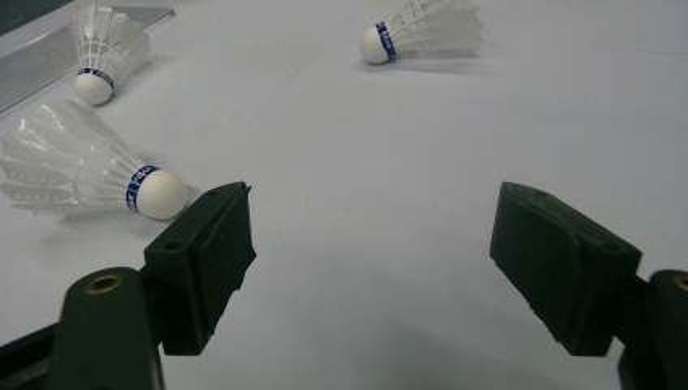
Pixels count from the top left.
Tell me the distance from the camera to the spot at pixel (143, 51). Give it in centimetres. -> 32.0
So how far away from us is the spot at pixel (154, 288) in this picture (centimetres)? -> 6.6
what depth is the spot at pixel (286, 73) at
Give it in centimetres. -> 27.6
